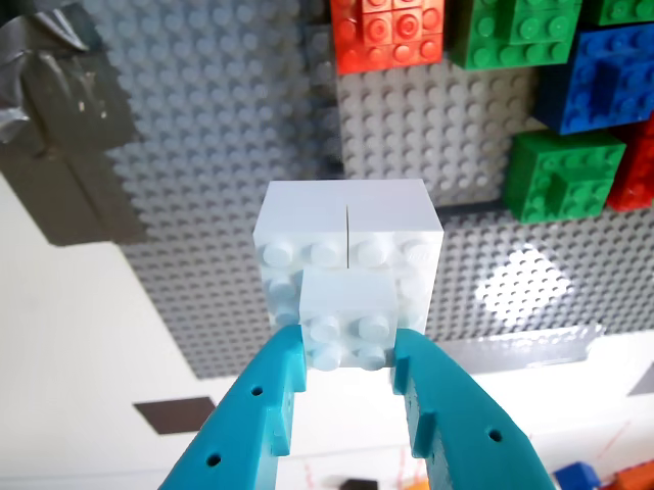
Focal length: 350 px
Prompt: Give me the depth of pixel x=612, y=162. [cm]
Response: 12.8

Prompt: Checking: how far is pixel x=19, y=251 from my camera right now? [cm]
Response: 16.7

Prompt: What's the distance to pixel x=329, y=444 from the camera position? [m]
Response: 0.296

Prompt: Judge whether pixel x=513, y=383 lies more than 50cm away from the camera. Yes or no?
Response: No.

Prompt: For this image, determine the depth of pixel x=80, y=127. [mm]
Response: 131

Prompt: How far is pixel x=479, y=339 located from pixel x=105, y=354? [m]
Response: 0.227

